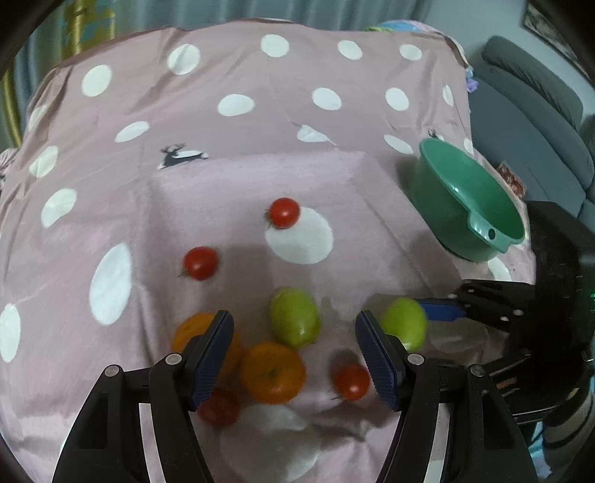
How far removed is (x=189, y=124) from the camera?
0.318 meters

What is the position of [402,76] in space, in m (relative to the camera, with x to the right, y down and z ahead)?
(0.285, -0.474, 0.426)

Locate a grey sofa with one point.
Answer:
[528,112]

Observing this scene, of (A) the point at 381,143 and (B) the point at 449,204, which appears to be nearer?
(B) the point at 449,204

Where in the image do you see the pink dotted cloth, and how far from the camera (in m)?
[223, 167], 0.226 m

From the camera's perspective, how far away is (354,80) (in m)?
0.425

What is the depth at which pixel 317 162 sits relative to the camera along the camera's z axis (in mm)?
263

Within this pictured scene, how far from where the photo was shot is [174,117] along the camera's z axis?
1.066ft

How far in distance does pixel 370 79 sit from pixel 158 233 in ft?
1.899

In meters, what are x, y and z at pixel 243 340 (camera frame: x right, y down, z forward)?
(-0.040, 0.066, 0.162)

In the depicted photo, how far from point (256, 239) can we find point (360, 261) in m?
0.104

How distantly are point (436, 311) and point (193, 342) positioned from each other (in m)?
0.168

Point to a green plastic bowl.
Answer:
[469, 201]

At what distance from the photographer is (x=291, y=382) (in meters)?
0.125

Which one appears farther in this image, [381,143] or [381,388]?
[381,143]

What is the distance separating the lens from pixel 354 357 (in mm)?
167

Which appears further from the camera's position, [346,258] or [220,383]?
[346,258]

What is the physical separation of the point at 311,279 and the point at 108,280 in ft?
0.595

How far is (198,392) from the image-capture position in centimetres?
6.3

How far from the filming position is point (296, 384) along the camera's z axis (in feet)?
0.417
